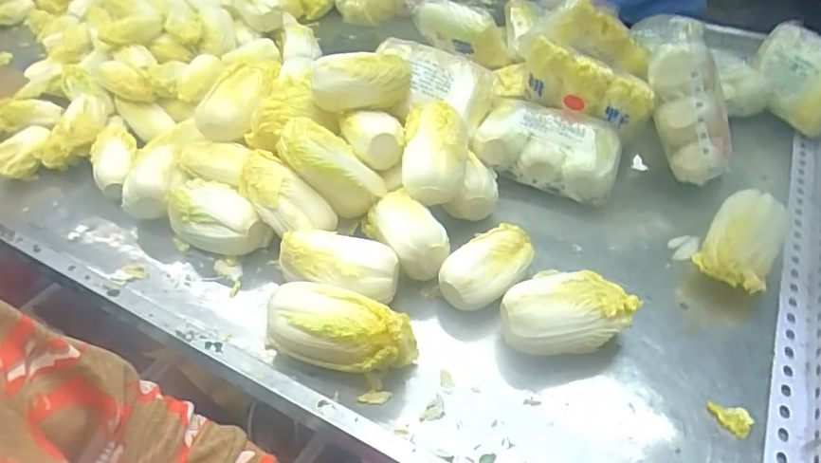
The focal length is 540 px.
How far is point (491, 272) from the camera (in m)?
0.570
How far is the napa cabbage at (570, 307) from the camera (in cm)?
54.1
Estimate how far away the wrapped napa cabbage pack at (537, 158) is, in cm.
75.7
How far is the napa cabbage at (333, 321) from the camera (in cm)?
53.1
